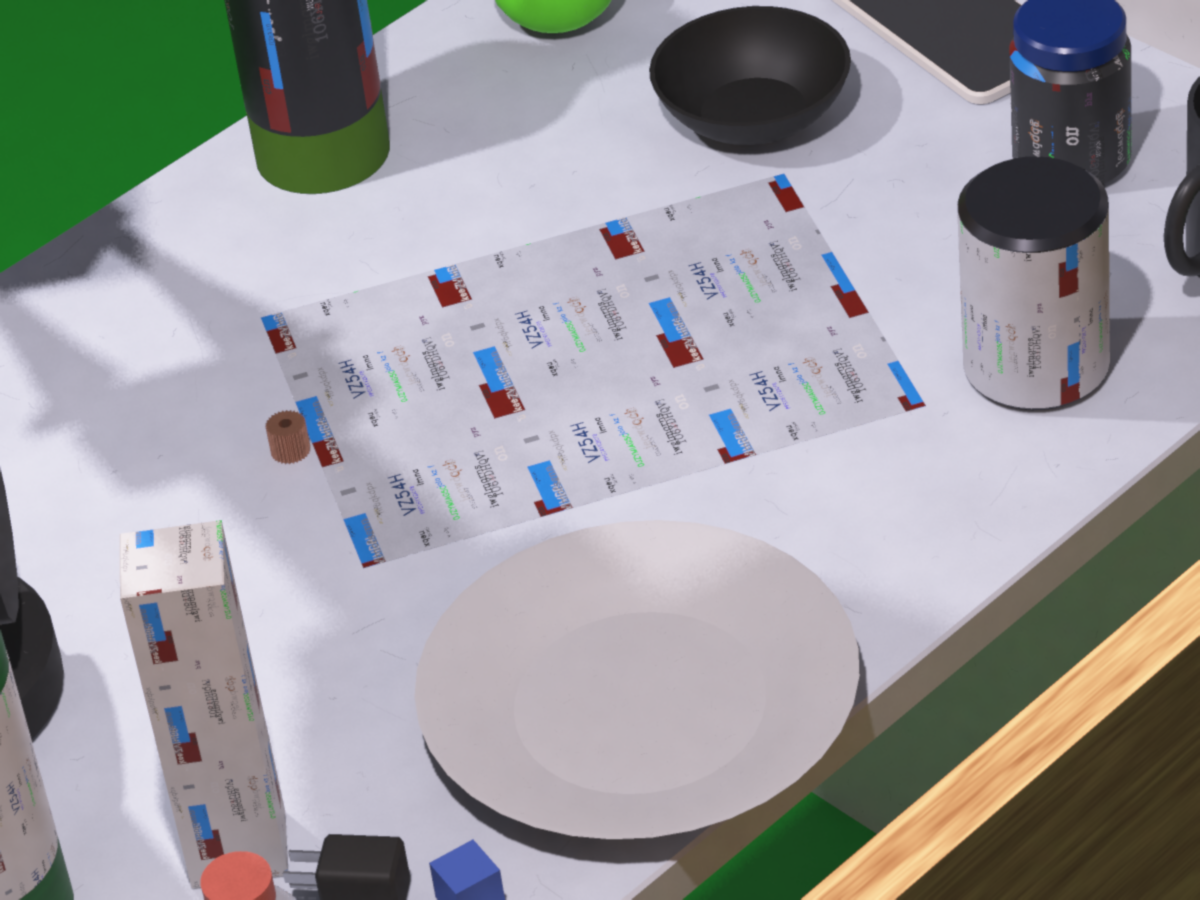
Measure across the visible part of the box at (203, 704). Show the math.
Real size ≈ 4.9 cm
Opposite edges: (149, 716), (259, 692)
Apparent size = √((259 − 149)² + (716 − 692)²) = 113 px
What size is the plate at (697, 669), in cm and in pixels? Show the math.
Real size ≈ 20.6 cm
Opposite edges: (418, 716), (856, 643)
Apparent size = √((856 − 418)² + (716 − 643)²) = 444 px
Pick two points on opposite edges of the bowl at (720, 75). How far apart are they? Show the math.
Real size ≈ 10.9 cm
Opposite edges: (649, 75), (847, 75)
Apparent size = 847 − 649 = 198 px
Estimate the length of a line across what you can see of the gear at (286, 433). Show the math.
Real size ≈ 2.7 cm
Opposite edges: (282, 411), (293, 463)
Apparent size = √((293 − 282)² + (463 − 411)²) = 53 px
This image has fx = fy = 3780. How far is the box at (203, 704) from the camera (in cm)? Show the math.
Depth = focal length × real size ÷ apparent size = 3780 × 4.9 ÷ 113 = 163.9 cm
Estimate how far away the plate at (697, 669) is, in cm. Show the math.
Depth = focal length × real size ÷ apparent size = 3780 × 20.6 ÷ 444 = 175.4 cm
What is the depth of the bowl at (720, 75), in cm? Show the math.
Depth = focal length × real size ÷ apparent size = 3780 × 10.9 ÷ 198 = 208.1 cm
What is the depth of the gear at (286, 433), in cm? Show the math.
Depth = focal length × real size ÷ apparent size = 3780 × 2.7 ÷ 53 = 192.6 cm
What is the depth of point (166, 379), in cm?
198.3
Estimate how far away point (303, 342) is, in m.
1.995
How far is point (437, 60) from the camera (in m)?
2.173
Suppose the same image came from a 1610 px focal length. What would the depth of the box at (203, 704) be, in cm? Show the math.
Depth = focal length × real size ÷ apparent size = 1610 × 4.9 ÷ 113 = 69.8 cm
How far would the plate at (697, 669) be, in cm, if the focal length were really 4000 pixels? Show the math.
Depth = focal length × real size ÷ apparent size = 4000 × 20.6 ÷ 444 = 185.6 cm
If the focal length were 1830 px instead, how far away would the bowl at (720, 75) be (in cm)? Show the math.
Depth = focal length × real size ÷ apparent size = 1830 × 10.9 ÷ 198 = 100.7 cm
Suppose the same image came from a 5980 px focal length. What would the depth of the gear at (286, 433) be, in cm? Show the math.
Depth = focal length × real size ÷ apparent size = 5980 × 2.7 ÷ 53 = 304.6 cm
